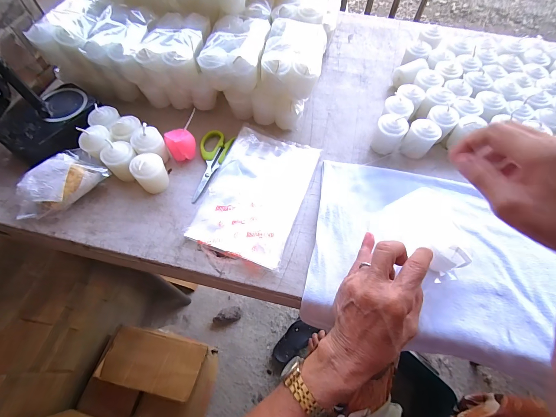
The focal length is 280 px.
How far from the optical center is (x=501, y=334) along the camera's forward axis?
288 mm

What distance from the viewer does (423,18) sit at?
2.147 metres

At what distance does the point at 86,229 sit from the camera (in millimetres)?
333

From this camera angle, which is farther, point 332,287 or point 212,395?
point 212,395

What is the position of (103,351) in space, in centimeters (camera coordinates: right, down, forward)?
(-46.9, 38.6, 75.3)

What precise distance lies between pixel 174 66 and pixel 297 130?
183 millimetres

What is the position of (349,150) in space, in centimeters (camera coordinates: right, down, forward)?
(10.2, -8.3, 40.1)

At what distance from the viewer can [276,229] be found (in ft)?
1.065

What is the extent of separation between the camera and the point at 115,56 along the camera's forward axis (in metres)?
0.355

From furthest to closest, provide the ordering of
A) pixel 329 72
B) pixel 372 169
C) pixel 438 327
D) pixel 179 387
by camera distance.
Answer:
pixel 179 387, pixel 329 72, pixel 372 169, pixel 438 327

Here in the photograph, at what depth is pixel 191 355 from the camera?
0.740 m

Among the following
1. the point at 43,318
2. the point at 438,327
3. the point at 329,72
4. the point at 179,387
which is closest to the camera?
the point at 438,327

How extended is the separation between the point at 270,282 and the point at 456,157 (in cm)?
22.0

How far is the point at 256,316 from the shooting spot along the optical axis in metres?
0.999

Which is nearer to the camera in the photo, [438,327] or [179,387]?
[438,327]

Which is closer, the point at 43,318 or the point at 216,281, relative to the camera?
the point at 216,281

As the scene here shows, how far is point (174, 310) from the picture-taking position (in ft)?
3.265

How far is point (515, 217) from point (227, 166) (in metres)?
0.293

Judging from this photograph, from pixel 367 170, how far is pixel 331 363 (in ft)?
0.774

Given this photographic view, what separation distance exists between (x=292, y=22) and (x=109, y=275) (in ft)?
2.374

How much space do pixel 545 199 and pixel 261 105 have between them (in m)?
0.327

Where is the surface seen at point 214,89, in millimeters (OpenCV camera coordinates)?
(-89, -167, 394)

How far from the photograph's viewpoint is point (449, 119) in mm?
373
